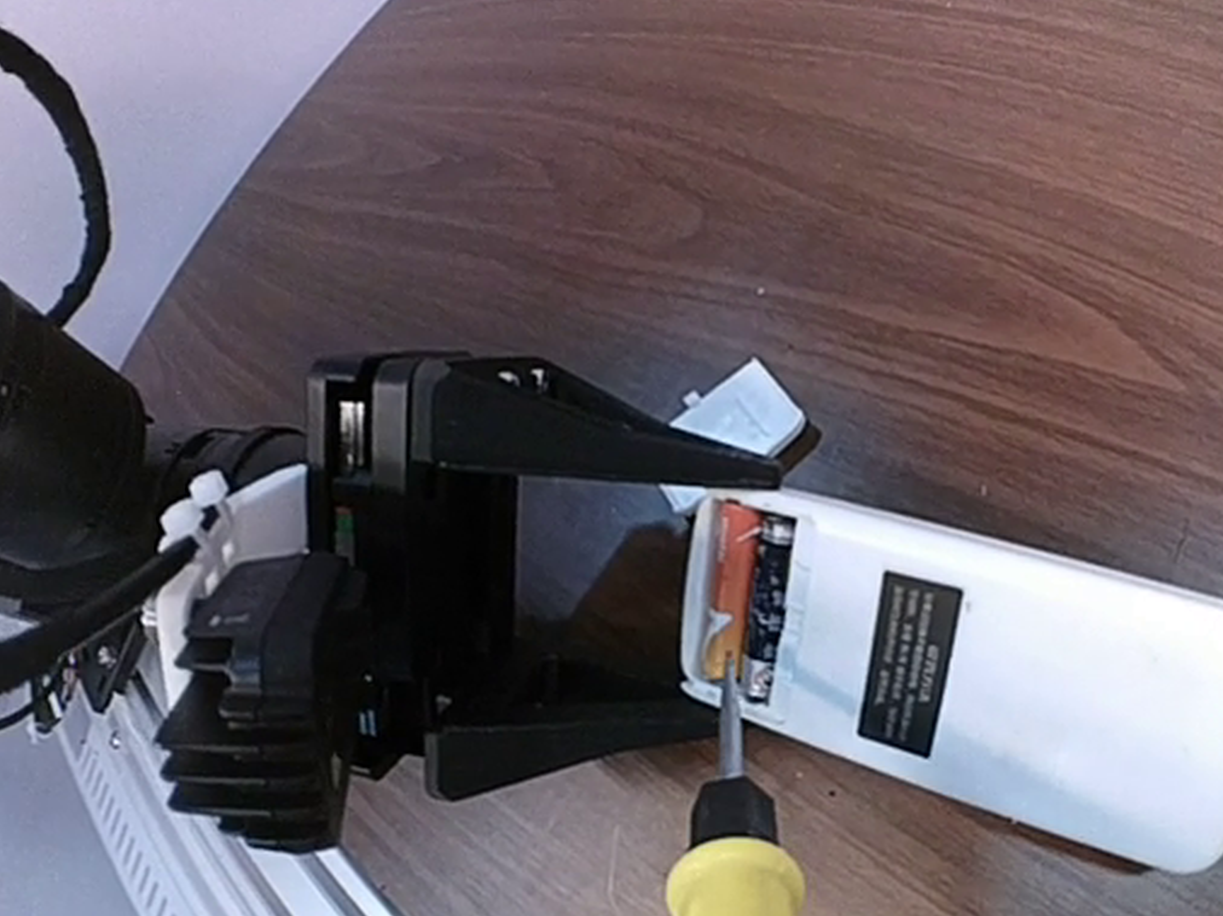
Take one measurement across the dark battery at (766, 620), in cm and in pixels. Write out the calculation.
True size ~ 4.3 cm
Edge pixels: (757, 702), (778, 515)
Size in the image = sqrt((778 - 757)**2 + (702 - 515)**2) = 188 px
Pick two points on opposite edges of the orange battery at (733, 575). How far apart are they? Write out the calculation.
True size ~ 4.0 cm
Edge pixels: (722, 676), (741, 506)
Size in the image = sqrt((741 - 722)**2 + (676 - 506)**2) = 171 px
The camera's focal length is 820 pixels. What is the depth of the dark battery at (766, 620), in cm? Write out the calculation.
Depth = focal length * true size / size in the image = 820 * 4.3 / 188 = 18.8 cm
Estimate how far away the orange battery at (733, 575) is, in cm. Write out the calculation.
Depth = focal length * true size / size in the image = 820 * 4.0 / 171 = 19.2 cm
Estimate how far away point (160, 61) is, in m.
0.421
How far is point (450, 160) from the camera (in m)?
0.374
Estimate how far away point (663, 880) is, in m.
0.221
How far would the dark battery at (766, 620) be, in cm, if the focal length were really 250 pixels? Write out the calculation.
Depth = focal length * true size / size in the image = 250 * 4.3 / 188 = 5.7 cm
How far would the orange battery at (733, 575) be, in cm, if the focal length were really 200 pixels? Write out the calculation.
Depth = focal length * true size / size in the image = 200 * 4.0 / 171 = 4.7 cm
